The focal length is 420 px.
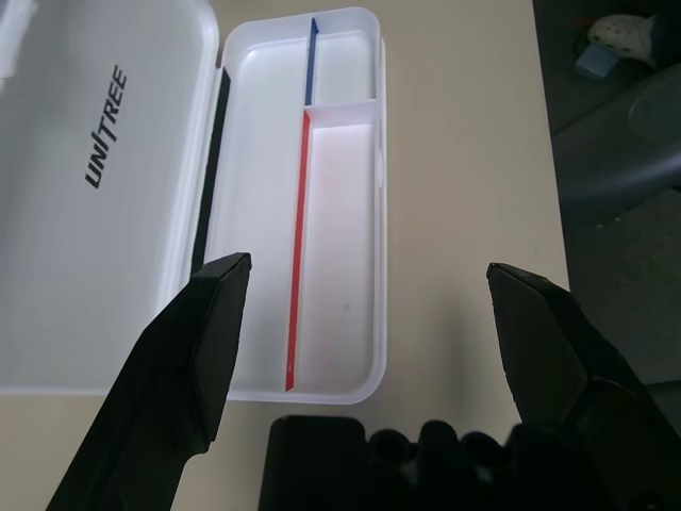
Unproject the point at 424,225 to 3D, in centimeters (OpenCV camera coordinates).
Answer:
(3.7, -1.5, 18.7)

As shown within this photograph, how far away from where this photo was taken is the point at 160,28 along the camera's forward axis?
192 mm

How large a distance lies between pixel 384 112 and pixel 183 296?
15.0 centimetres

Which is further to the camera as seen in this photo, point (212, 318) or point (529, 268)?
point (529, 268)

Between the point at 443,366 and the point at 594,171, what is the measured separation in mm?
280

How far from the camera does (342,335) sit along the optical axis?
175mm

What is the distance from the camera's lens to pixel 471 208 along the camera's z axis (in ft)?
0.61

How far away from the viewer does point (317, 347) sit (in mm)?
175

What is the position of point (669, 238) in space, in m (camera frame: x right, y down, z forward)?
(0.690, -0.040, 0.869)

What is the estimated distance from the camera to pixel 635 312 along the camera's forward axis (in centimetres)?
83.9

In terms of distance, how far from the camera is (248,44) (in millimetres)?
233

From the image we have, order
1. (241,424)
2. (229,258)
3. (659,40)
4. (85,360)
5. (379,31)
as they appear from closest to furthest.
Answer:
(229,258), (85,360), (241,424), (379,31), (659,40)

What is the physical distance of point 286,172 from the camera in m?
0.20

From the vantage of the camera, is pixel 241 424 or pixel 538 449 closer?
pixel 538 449

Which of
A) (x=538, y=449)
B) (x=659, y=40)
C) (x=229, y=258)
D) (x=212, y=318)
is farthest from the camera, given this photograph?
(x=659, y=40)

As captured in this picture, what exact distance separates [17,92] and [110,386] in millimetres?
101

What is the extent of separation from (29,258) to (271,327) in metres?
0.09

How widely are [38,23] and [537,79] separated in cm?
20.4

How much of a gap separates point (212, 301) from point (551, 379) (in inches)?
2.95

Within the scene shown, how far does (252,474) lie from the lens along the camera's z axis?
0.540ft

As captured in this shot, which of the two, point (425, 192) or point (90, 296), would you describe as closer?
point (90, 296)

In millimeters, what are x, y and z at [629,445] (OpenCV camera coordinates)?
(48, 31, 69)

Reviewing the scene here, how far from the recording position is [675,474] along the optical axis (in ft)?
0.20
